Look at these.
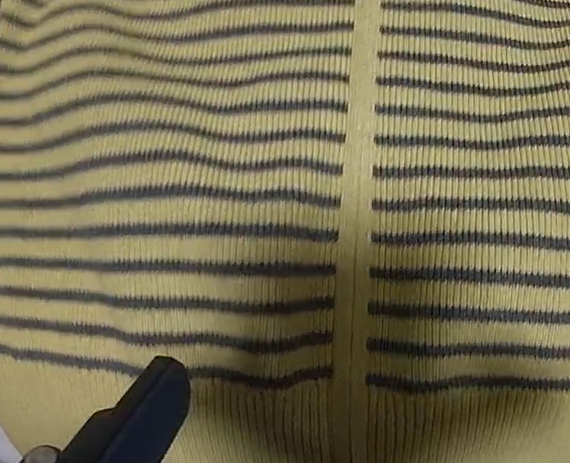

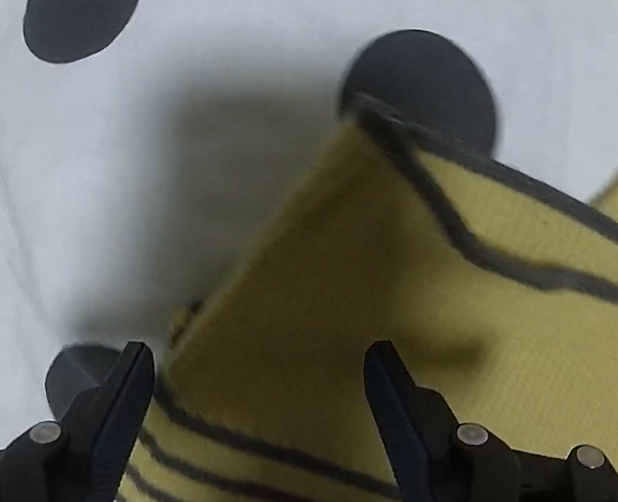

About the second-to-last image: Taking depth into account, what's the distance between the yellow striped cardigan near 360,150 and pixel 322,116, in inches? distance from the yellow striped cardigan near 360,150 to pixel 322,116 is roughly 1.1 inches
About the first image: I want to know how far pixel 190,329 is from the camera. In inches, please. From where the picture was taken, pixel 190,329 is about 9.3 inches away.
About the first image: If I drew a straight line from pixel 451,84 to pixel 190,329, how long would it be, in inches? Straight-line distance, pixel 451,84 to pixel 190,329: 7.4 inches.
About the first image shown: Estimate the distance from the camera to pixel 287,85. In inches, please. Pixel 287,85 is at a depth of 9.6 inches.
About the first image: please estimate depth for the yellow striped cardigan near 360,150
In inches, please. As far as I can tell, the yellow striped cardigan near 360,150 is 9.2 inches from the camera.
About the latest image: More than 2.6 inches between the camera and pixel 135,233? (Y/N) Y
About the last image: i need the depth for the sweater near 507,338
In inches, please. The camera is separated from the sweater near 507,338 by 5.6 inches.
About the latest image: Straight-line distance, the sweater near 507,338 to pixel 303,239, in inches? The distance separating the sweater near 507,338 and pixel 303,239 is roughly 3.3 inches.
